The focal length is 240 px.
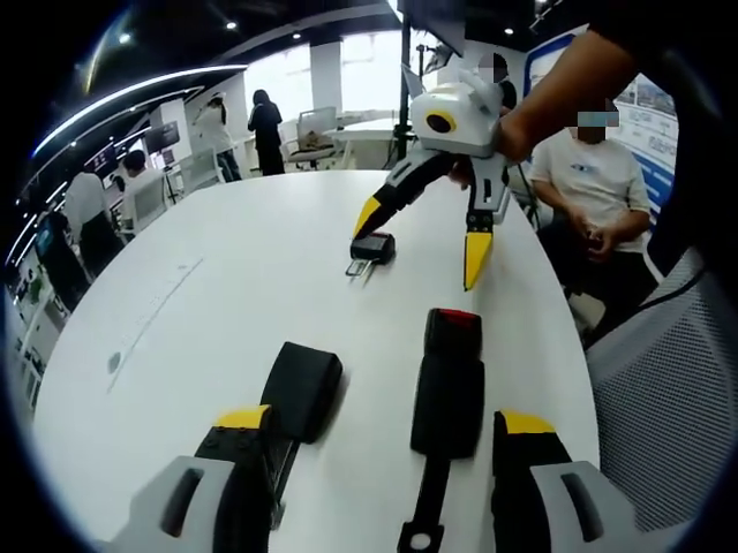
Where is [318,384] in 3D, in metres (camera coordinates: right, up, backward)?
(-0.044, -0.065, -0.167)

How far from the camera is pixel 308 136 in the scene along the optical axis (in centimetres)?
213.8

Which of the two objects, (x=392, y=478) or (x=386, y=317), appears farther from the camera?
(x=386, y=317)

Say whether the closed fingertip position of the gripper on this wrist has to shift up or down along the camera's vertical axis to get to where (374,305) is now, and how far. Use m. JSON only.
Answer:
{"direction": "up", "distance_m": 0.048}

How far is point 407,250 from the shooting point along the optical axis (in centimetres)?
33.0

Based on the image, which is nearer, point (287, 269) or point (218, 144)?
point (287, 269)

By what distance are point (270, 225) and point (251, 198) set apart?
0.217 metres

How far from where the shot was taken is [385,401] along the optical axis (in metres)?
0.184

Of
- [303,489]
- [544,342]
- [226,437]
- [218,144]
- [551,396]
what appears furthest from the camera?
[218,144]

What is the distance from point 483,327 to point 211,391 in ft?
0.922

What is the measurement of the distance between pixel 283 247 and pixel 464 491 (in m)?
0.375

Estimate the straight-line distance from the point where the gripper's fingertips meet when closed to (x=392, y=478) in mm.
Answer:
75

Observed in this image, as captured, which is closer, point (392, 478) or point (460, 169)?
point (392, 478)

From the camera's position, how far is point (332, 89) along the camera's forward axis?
123.05 inches

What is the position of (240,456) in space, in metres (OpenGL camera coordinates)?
(-0.048, -0.055, -0.060)

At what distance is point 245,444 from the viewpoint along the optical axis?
0.068 meters

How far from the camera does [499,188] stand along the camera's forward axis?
0.188 metres

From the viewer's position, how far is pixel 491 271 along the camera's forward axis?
0.297m

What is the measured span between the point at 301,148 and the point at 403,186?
2.643 metres

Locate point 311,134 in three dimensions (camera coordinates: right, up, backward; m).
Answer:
(-0.722, 1.746, -2.126)

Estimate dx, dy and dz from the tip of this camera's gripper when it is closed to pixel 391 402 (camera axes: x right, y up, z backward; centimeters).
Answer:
(0.6, -2.7, -6.8)

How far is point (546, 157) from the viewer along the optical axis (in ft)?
2.327

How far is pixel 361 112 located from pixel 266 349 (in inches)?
168.98

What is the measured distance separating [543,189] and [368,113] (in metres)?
3.626

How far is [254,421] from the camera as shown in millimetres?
84

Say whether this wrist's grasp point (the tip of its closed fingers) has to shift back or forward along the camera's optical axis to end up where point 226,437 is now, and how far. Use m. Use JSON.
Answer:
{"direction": "back", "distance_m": 0.047}

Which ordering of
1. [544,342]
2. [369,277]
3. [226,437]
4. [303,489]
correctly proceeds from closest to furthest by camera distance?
[226,437] → [303,489] → [544,342] → [369,277]
